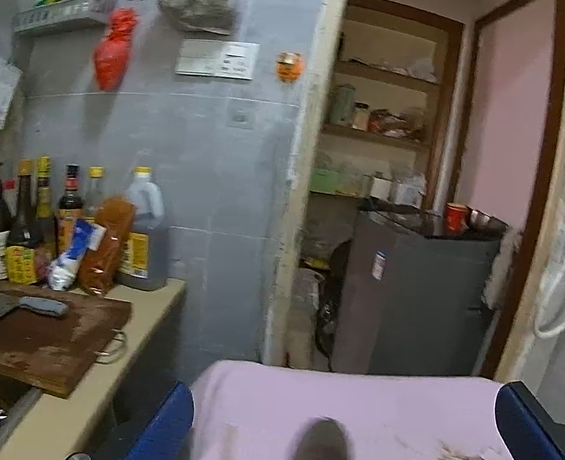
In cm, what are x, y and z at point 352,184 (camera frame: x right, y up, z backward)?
(38.6, 26.0, -205.1)

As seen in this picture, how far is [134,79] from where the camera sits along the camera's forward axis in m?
0.750

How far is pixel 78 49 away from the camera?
28.85 inches

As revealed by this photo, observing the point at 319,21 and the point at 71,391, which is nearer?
the point at 71,391

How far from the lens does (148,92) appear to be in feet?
2.483

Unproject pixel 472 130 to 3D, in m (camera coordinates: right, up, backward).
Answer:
(0.967, 0.553, -1.707)

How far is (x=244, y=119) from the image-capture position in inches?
30.45

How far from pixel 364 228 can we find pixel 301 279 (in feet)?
1.489

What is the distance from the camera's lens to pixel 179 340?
0.862m

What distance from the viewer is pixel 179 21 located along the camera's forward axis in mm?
675

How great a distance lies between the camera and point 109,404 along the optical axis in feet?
1.345

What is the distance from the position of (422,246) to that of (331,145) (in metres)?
1.085

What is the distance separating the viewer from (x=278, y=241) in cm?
82.9

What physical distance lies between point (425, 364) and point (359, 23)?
6.253 feet

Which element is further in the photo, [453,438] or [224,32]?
[224,32]

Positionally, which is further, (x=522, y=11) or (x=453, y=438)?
(x=522, y=11)

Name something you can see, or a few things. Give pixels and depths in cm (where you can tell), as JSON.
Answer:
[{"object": "pink cloth", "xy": [381, 401], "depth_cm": 46.2}, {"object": "open doorway", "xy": [435, 160], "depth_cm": 194.7}, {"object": "wooden cutting board", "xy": [27, 335]}, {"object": "cleaver", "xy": [9, 305]}]

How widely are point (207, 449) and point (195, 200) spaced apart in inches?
21.91
